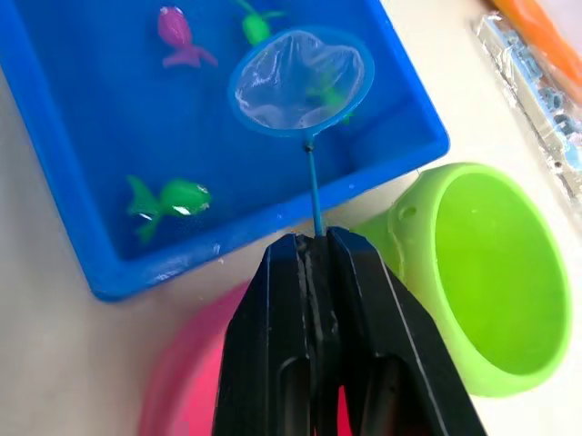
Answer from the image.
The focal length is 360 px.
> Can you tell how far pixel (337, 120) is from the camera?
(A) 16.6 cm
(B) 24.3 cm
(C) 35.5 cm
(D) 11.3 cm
(A)
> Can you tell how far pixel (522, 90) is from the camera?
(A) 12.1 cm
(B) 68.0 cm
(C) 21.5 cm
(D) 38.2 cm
(D)
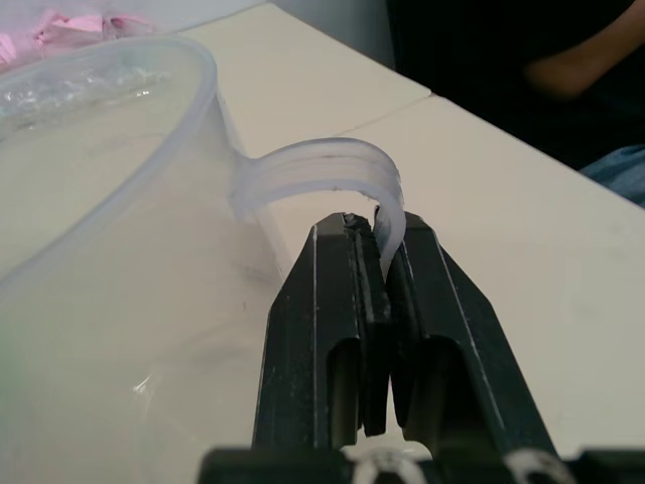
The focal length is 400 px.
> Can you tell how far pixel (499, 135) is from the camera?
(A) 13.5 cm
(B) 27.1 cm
(B)
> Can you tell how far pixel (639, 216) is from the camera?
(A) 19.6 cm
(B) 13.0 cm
(A)
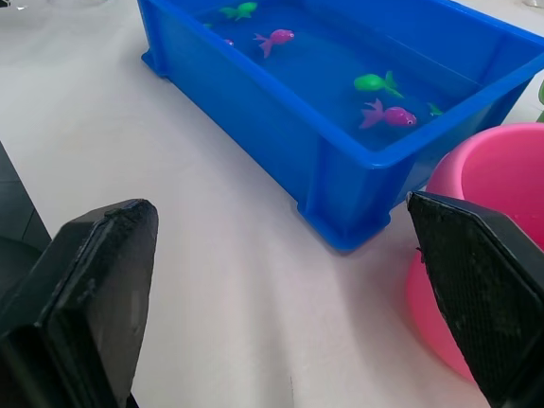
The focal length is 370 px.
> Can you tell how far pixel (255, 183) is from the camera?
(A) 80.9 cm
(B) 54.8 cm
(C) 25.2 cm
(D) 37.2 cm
(C)
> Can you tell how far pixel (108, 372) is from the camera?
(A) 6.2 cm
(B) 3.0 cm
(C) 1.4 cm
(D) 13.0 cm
(A)
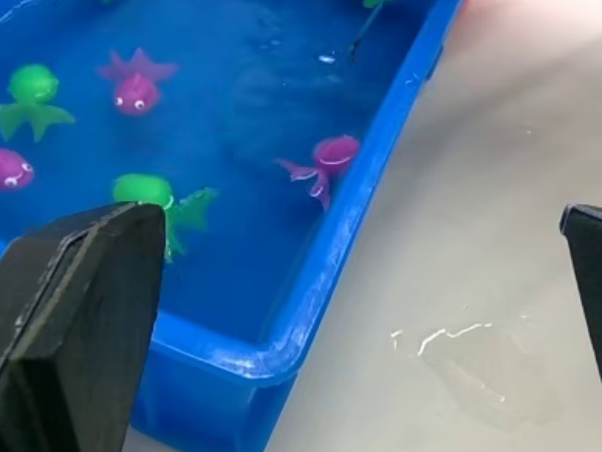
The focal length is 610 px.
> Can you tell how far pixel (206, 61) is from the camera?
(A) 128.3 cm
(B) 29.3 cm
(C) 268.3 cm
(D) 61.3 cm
(B)
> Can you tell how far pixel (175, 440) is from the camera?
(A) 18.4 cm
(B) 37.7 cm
(A)
